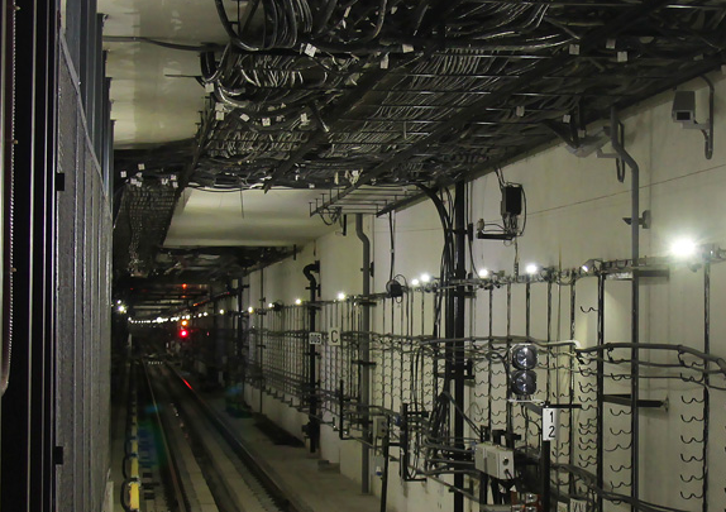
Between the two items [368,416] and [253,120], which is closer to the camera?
[253,120]

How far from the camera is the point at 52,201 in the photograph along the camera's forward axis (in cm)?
334

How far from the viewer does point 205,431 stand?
103 feet

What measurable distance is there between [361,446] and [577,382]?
9.49 meters

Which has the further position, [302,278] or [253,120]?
[302,278]

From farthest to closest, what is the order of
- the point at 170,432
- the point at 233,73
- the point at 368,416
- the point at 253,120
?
the point at 170,432 → the point at 368,416 → the point at 253,120 → the point at 233,73

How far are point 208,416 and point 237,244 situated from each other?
1021 centimetres

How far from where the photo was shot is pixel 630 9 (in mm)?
6487

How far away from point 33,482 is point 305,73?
5981 mm

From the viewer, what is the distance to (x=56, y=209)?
361 cm

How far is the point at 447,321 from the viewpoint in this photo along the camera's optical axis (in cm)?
1439

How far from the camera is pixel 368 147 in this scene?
11918 mm

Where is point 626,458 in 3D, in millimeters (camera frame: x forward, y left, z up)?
(9372, -2129, -1635)

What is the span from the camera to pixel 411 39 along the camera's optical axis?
671 cm

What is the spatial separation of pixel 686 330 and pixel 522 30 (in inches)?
109

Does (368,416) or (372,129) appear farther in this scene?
(368,416)

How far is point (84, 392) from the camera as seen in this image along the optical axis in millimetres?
6095

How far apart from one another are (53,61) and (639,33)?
4601 millimetres

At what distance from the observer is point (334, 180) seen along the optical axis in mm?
14162

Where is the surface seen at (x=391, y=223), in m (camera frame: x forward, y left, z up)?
(18.16, -0.44, 0.49)

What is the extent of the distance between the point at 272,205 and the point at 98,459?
11.0 metres

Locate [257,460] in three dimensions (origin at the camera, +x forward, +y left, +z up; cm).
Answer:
(2332, 205, -401)

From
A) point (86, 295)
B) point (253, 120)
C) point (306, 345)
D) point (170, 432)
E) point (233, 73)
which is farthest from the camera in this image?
point (170, 432)
